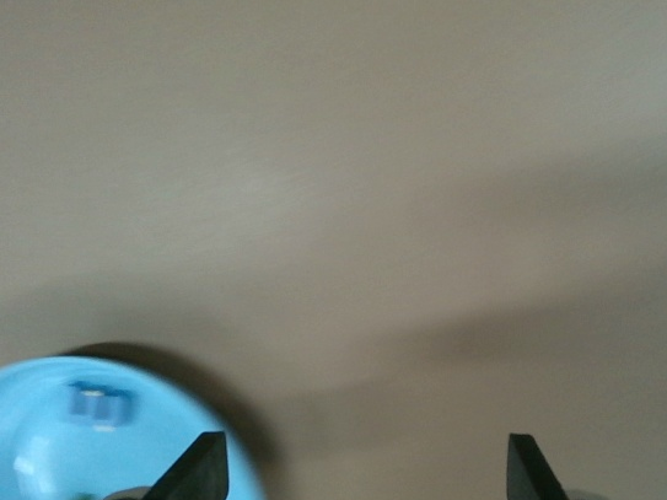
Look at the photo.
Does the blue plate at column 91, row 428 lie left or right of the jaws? left
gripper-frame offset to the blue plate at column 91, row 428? left: 17.4 cm / down: 3.7 cm / forward: 11.7 cm
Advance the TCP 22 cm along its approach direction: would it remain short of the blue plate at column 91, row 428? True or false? false
